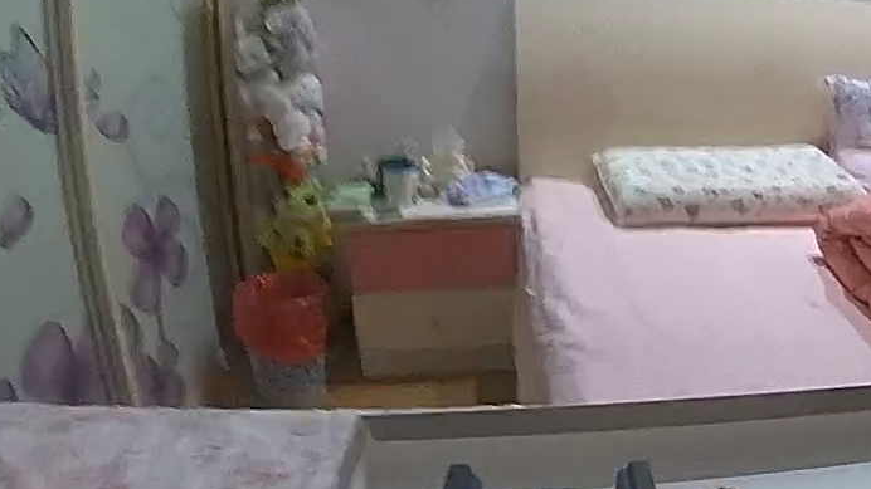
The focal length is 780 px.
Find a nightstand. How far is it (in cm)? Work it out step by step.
Location: (429, 272)
Edge pixels: (427, 202), (430, 375)
Size in the image = √((430 − 427)² + (375 − 202)²) = 173 px
Physical size ≈ 46.3 cm
Depth = focal length × physical size / size in the image = 780 × 46.3 / 173 = 208.8 cm
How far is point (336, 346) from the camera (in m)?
2.118
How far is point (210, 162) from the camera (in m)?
2.038
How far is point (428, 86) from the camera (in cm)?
215.3
